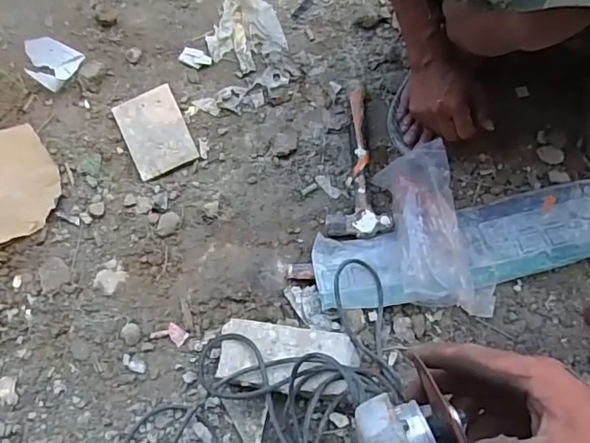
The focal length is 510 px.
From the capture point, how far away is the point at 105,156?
31.95 inches

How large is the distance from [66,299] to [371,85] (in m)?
0.568

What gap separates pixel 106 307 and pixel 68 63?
433 mm

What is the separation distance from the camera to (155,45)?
88.6 cm

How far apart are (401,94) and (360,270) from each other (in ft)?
0.944

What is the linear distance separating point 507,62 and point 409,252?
1.197ft

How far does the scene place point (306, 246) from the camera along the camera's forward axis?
73.6 cm

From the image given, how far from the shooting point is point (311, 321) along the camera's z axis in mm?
673

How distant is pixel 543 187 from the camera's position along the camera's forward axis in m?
0.742

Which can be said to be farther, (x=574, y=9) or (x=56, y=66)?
(x=56, y=66)

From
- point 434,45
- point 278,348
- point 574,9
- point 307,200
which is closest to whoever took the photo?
point 574,9

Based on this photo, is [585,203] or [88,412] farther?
[585,203]

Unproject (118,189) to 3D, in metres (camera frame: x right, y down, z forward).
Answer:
(-0.272, -0.049, 0.790)

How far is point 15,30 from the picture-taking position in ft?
2.948

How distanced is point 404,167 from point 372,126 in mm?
105

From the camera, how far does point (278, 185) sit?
78.7 cm

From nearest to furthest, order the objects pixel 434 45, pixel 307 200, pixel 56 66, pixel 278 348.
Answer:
pixel 278 348 < pixel 434 45 < pixel 307 200 < pixel 56 66

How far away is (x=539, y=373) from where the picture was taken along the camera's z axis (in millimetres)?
309

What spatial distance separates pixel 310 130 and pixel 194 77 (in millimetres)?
224

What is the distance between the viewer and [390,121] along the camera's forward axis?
31.34 inches

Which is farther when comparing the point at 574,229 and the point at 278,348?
the point at 574,229

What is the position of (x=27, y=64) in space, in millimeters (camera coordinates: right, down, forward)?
(-453, -265, 869)

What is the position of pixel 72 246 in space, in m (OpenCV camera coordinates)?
(-0.332, 0.038, 0.765)
